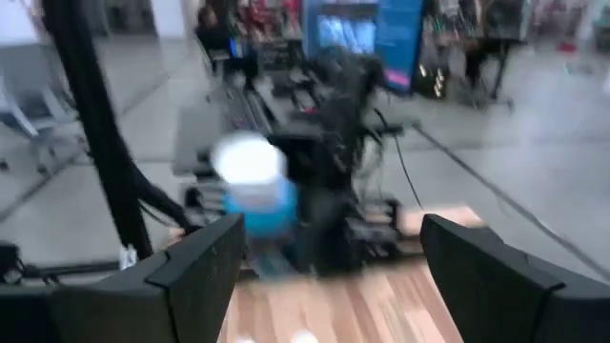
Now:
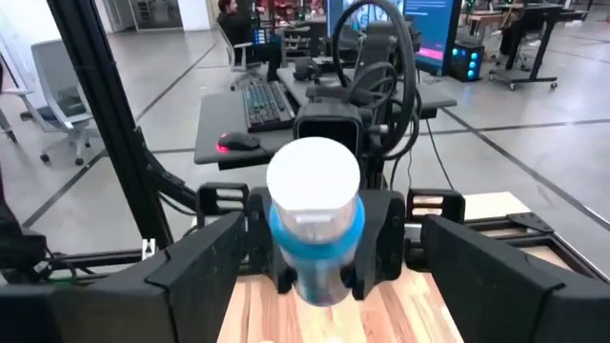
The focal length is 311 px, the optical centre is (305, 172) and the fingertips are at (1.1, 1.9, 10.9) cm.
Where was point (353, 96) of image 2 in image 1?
[326, 121]
